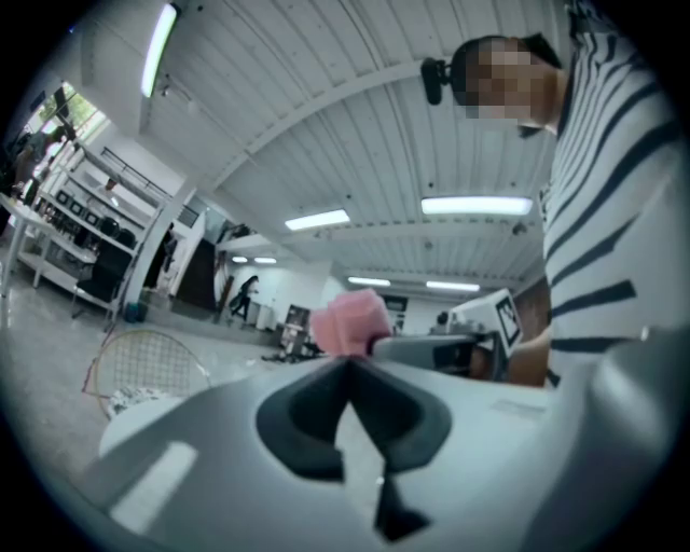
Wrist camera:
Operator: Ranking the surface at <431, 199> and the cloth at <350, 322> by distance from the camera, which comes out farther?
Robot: surface at <431, 199>
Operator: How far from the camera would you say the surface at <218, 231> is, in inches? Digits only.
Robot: 200.0
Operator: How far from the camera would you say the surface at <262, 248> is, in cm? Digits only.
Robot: 472.8
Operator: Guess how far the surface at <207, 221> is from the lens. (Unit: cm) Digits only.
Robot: 467.0
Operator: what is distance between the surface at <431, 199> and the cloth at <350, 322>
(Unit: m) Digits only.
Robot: 1.851
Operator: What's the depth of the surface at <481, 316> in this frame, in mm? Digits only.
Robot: 152
